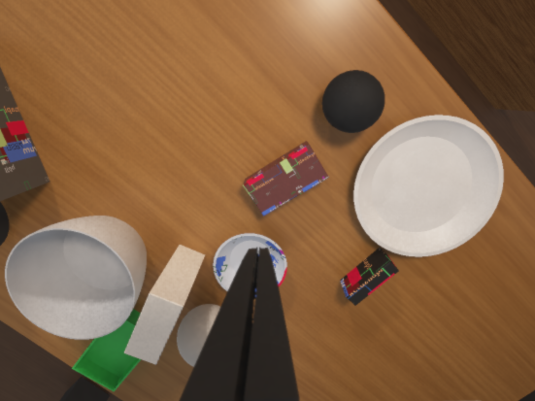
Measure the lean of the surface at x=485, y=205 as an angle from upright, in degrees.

48 degrees.

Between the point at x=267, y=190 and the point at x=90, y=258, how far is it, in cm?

22.8 centimetres.

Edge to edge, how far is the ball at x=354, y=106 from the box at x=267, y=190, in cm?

2.8 centimetres.

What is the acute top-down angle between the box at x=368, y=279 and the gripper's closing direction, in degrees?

43 degrees.

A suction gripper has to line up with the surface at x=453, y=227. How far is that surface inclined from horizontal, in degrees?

35 degrees.

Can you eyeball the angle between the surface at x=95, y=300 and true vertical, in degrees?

16 degrees.

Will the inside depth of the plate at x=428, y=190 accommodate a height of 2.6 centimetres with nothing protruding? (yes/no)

No.

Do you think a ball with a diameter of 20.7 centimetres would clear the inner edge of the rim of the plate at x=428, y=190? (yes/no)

No.

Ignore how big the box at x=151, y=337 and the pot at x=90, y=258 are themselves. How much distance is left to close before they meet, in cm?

1.2 centimetres.

